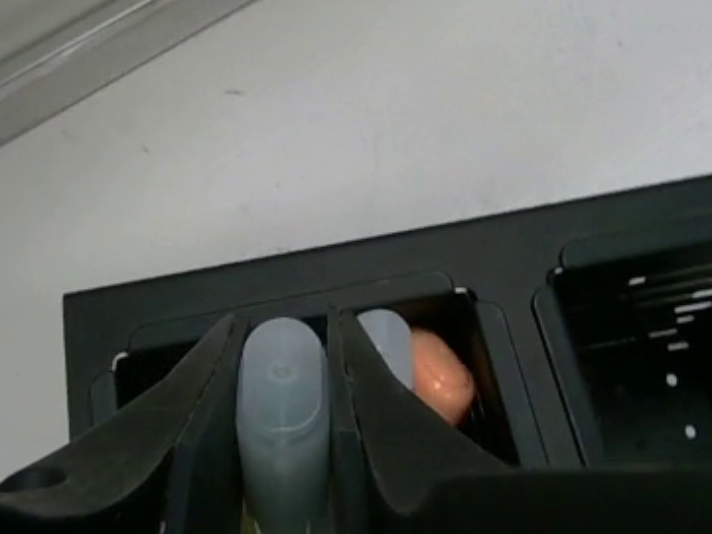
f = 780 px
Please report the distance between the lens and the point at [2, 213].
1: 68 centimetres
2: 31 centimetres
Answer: 2
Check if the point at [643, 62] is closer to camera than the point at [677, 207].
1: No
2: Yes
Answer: 1
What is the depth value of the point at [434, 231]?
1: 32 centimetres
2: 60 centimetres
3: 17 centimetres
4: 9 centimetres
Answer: 3
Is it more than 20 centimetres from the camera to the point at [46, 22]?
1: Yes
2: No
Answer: 1
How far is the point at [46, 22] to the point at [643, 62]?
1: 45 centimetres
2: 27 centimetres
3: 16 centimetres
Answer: 2
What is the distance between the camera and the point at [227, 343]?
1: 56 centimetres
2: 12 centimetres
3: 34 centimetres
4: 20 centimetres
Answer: 2
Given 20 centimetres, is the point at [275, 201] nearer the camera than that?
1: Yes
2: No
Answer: 2
